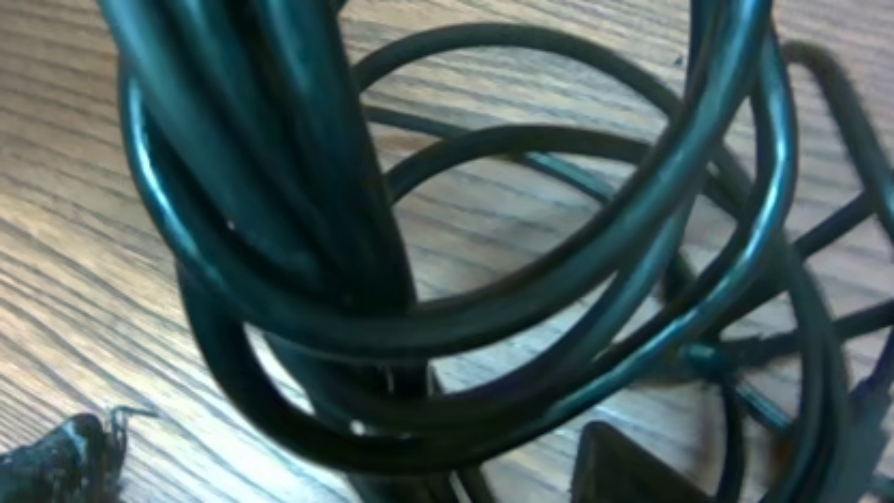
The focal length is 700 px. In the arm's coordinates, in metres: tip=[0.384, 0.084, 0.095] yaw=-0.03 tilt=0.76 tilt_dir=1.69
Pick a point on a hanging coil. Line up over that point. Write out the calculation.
Hanging coil: pixel (296, 140)
Spot straight below the gripper: (352, 454)
Error right in the image ≈ 0.001 m
Error up in the image ≈ 0.028 m
Image right, in the arm's axes = (cos(yaw), sin(yaw)) = (cos(-0.03), sin(-0.03)) = (1.000, -0.030)
Image up, in the arm's axes = (-sin(yaw), cos(yaw)) = (0.030, 1.000)
Move = error right × image right + error up × image up = 0.001 × (1.000, -0.030) + 0.028 × (0.030, 1.000) = (0.002, 0.028) m
New position = tip + move = (0.384, 0.084) + (0.002, 0.028) = (0.386, 0.112) m
Length of the move = √(0.002² + 0.028²) = 0.028 m
Lined up before moving (within 0.02 m)? 0.028 ≥ 0.02, so no
